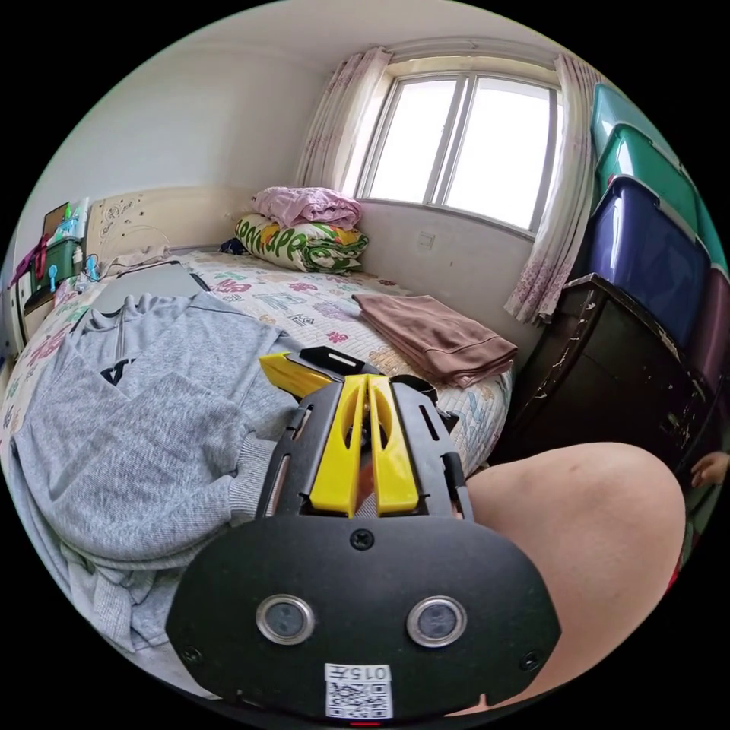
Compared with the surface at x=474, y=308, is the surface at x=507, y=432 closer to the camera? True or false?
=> True
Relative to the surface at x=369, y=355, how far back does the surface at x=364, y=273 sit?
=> ~120.9 centimeters
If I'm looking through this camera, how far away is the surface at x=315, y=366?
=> ~26.3 centimeters
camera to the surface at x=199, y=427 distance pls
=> ~17.5 centimeters
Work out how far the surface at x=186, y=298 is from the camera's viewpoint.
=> ~50.3 centimeters
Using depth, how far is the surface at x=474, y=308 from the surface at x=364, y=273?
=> ~96.8 centimeters
